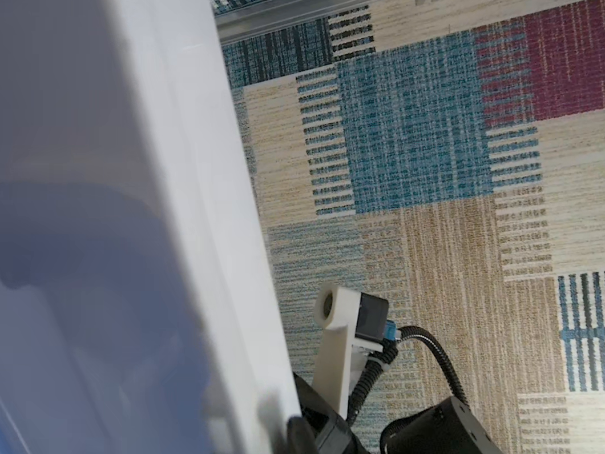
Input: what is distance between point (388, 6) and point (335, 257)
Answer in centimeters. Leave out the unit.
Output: 35
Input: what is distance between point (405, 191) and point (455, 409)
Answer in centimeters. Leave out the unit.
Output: 36
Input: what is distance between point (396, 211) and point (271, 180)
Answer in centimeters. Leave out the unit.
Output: 20
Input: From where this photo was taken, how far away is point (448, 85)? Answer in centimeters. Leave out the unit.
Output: 56
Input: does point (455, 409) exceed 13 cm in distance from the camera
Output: yes
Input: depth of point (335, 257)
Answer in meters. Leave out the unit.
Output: 0.62
